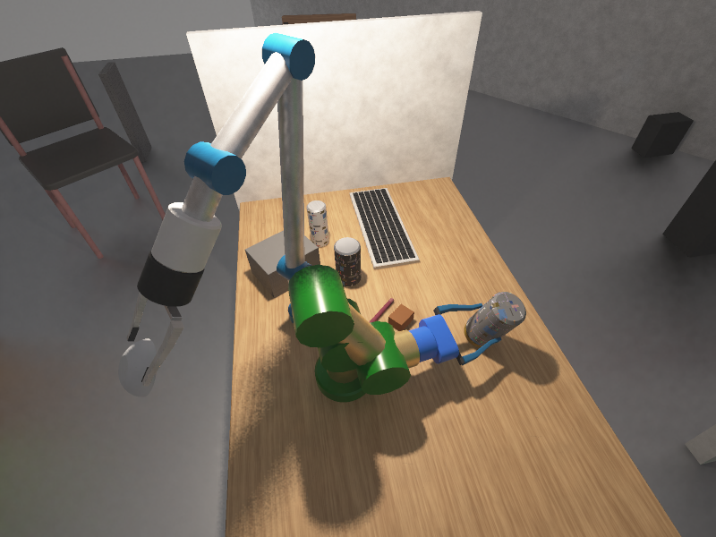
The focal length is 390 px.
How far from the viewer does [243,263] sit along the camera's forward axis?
108.7 cm

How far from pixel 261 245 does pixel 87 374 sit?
1137 mm

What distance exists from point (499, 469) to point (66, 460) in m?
1.455

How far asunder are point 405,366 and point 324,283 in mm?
221

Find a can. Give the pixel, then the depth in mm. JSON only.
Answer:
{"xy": [318, 223], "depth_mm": 1060}

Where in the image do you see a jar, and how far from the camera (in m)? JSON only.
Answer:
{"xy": [495, 319], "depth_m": 0.766}

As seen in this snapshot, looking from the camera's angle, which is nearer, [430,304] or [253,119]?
[253,119]

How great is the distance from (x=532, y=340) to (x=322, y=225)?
0.604 meters

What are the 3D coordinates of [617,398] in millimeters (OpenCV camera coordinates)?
(984, 493, 1458)

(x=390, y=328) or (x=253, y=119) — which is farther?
(x=390, y=328)

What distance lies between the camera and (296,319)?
1.988 feet

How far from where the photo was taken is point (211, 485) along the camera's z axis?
127.6 cm

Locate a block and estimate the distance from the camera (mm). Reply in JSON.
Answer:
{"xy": [401, 318], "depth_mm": 907}

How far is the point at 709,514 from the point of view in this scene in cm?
119.4

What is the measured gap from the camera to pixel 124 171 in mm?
2287

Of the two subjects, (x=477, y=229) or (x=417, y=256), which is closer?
(x=417, y=256)

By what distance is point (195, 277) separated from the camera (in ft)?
1.793

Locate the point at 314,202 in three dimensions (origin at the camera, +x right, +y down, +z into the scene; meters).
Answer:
(-0.119, -0.180, 1.057)

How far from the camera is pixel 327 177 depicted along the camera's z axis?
4.211 ft

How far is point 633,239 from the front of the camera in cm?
207.5
